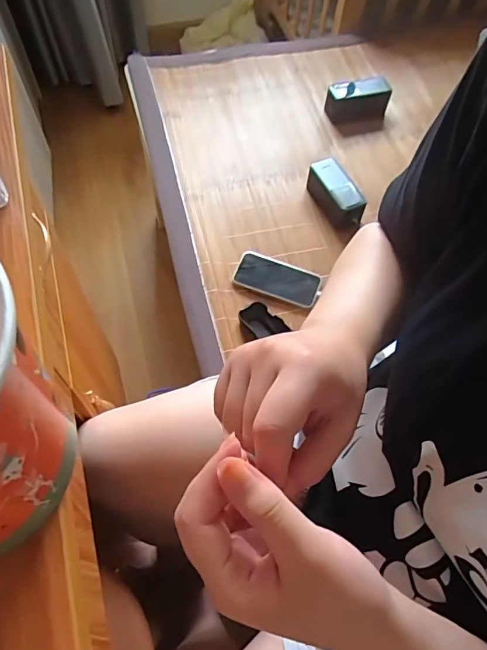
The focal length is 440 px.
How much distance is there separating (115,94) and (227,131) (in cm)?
100.1

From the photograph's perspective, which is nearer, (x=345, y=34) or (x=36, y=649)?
(x=36, y=649)

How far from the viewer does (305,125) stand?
3.437 ft

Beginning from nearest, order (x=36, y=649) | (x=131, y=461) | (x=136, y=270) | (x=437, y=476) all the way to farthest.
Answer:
(x=36, y=649)
(x=437, y=476)
(x=131, y=461)
(x=136, y=270)

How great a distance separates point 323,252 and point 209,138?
353 millimetres

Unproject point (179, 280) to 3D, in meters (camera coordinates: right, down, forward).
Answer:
(-0.129, -0.080, 0.911)

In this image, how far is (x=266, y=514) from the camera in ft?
0.599

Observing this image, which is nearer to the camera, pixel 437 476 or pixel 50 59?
pixel 437 476

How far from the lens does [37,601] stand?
0.224 metres

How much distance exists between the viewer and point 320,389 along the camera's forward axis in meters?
0.223

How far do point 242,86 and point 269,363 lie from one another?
1020 millimetres

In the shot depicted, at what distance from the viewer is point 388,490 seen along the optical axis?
35.3 cm

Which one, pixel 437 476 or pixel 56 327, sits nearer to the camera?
pixel 437 476

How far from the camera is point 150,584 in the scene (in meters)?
0.719

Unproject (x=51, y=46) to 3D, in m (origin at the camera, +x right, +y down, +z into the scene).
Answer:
(-0.574, -0.802, 1.475)

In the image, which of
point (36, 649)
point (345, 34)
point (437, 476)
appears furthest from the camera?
point (345, 34)

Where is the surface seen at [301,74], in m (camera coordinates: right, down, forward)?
(0.133, -0.557, 1.135)

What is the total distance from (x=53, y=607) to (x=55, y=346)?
1.020ft

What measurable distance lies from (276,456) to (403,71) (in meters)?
1.106

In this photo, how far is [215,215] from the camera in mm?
890

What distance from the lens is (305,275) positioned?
2.615 ft

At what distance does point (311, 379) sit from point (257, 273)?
0.584 metres

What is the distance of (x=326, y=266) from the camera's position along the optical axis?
81.6 centimetres
